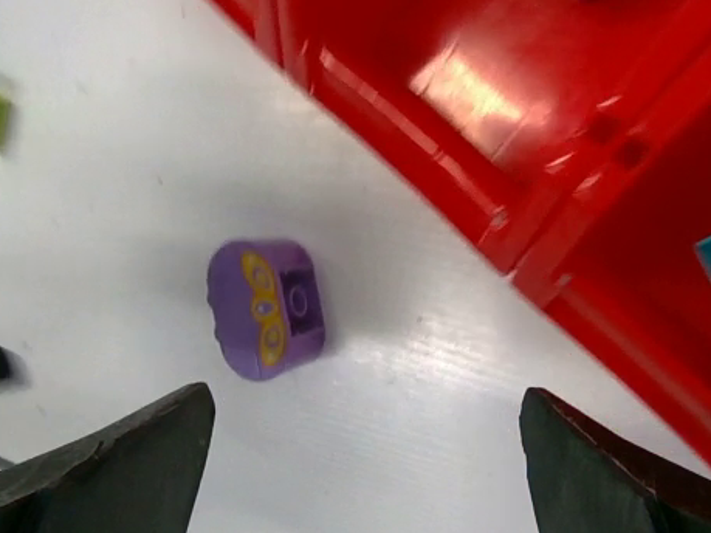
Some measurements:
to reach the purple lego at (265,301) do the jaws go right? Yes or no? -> no
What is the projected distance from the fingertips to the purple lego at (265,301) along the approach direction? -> 93 mm or so.
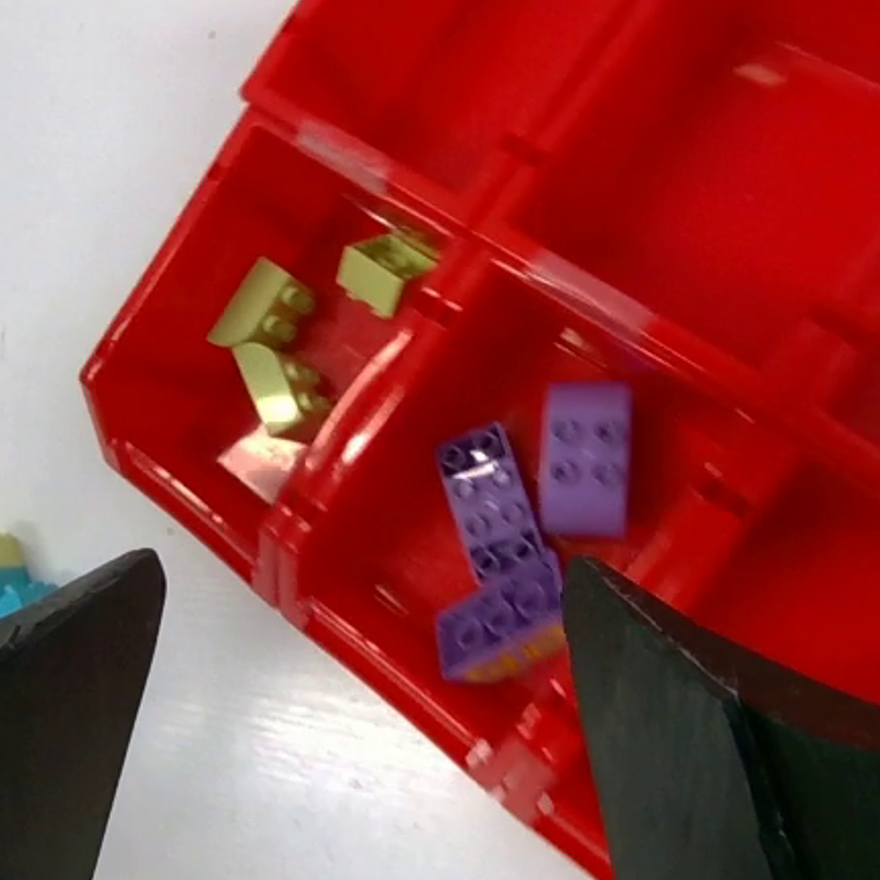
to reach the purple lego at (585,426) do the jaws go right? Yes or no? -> yes
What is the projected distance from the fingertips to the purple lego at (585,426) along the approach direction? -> 133 mm or so.
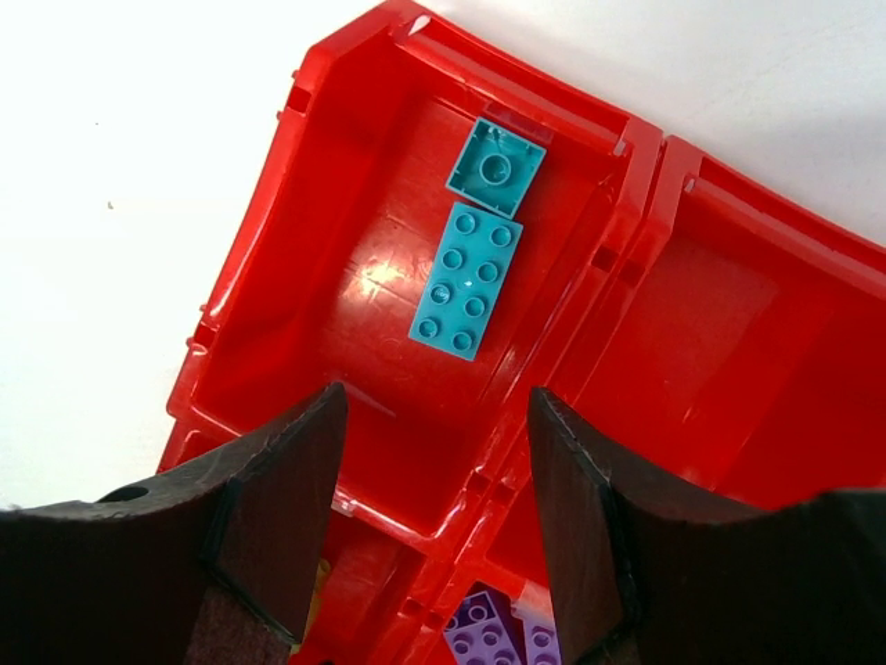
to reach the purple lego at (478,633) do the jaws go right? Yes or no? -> yes
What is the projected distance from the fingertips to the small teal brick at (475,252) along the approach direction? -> 94 mm or so.
